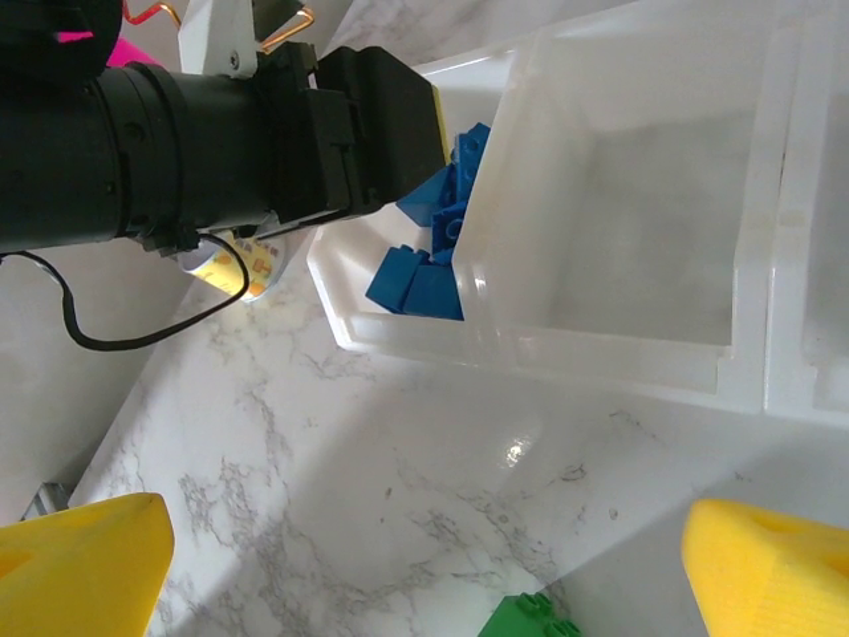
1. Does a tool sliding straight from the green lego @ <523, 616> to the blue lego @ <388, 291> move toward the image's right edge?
no
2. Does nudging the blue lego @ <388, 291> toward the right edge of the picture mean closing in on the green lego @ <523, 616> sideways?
yes
